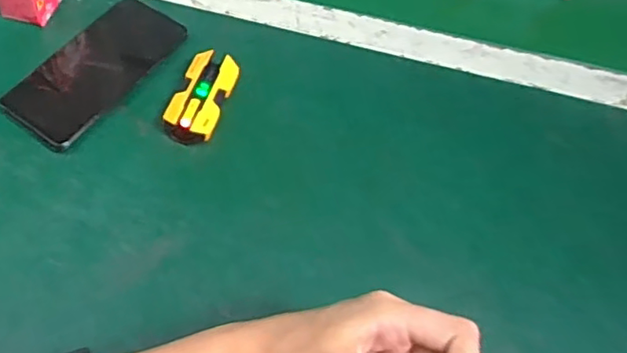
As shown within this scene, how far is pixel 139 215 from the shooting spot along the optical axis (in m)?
0.420

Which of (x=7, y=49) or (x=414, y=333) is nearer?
(x=414, y=333)

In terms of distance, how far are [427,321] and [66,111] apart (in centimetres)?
29.0

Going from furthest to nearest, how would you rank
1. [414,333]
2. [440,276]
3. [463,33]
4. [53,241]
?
[463,33]
[440,276]
[53,241]
[414,333]

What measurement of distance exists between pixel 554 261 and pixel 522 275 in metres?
0.027

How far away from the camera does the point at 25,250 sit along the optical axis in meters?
0.395

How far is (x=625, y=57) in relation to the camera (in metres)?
0.736

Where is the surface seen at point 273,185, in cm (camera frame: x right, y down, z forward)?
(-3.3, 0.6, 45.7)

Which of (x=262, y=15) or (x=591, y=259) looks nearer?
(x=591, y=259)

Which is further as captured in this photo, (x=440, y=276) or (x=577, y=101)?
(x=577, y=101)

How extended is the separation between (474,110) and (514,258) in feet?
0.400

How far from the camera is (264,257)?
424 millimetres

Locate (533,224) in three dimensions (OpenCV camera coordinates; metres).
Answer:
(0.151, 0.031, 0.477)

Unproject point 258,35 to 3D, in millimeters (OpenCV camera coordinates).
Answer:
(-50, -124, 519)

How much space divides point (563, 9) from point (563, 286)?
353mm

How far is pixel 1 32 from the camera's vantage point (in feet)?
1.575

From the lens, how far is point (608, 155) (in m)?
0.524

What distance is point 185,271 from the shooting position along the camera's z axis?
40.5cm

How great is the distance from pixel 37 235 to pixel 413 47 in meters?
0.348

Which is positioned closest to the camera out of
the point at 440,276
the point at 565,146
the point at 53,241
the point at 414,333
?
the point at 414,333

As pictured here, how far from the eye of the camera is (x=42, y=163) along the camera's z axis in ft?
1.385

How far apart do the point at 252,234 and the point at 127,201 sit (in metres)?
0.092

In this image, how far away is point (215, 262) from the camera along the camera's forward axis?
414 mm
